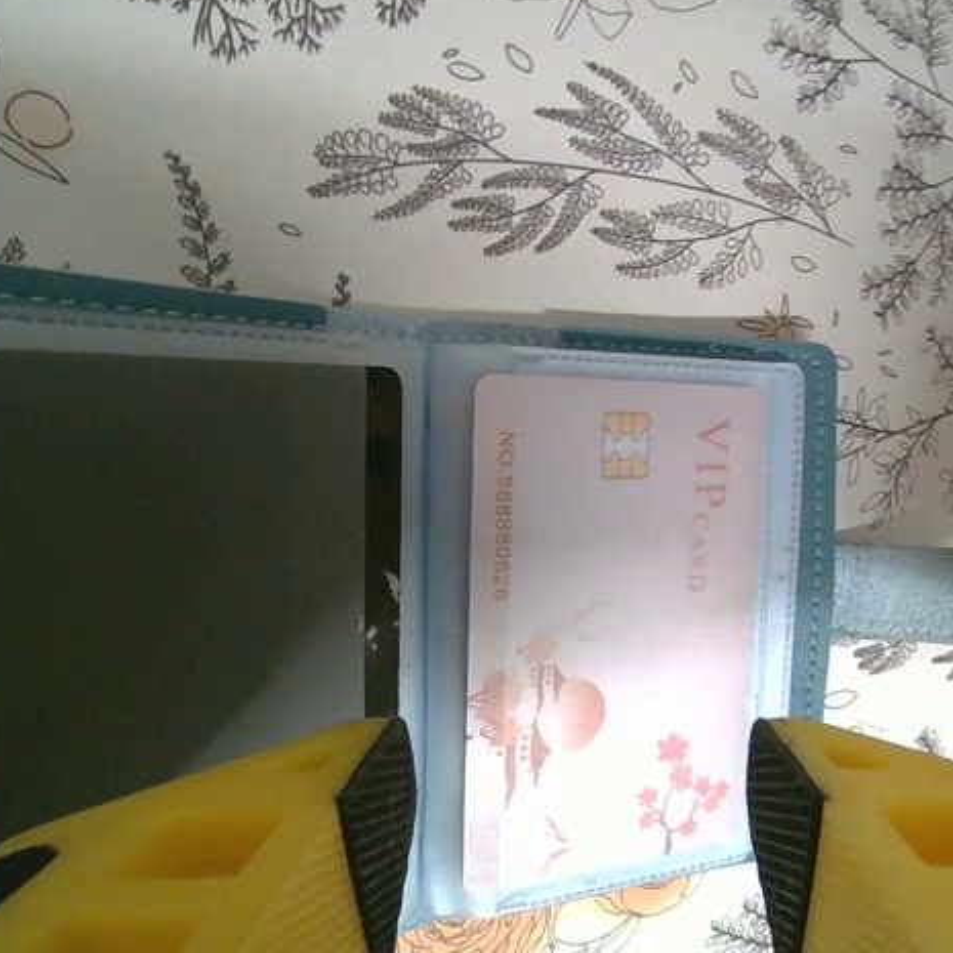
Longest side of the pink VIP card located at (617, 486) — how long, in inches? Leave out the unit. 3.4
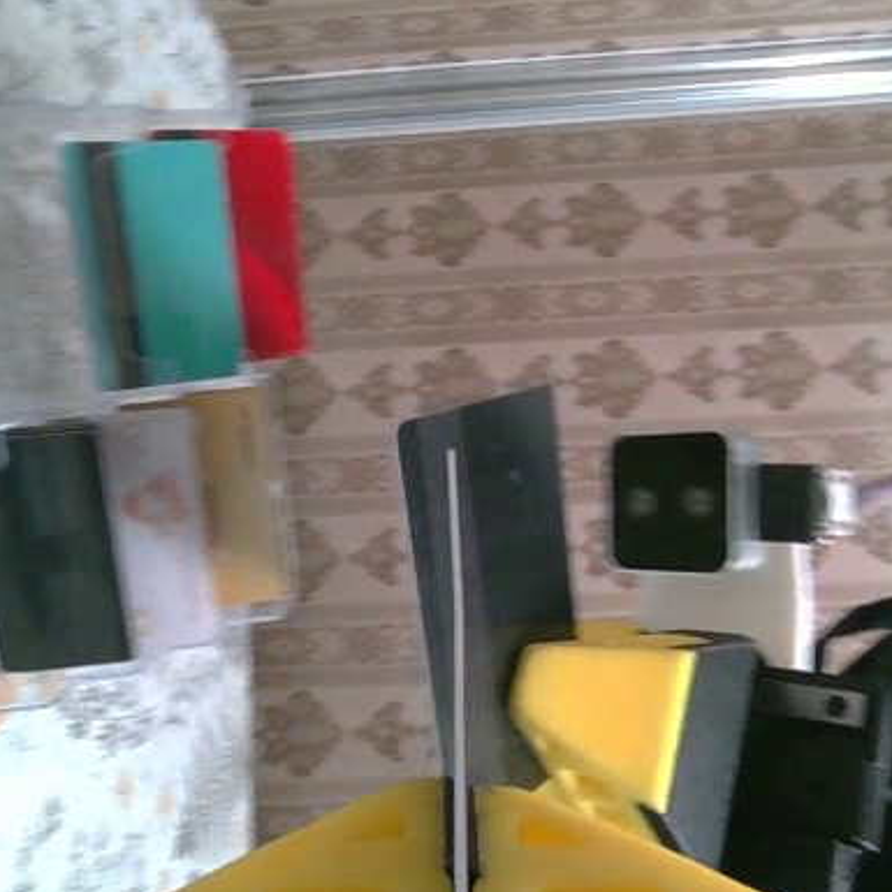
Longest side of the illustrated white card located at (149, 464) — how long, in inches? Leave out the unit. 3.5
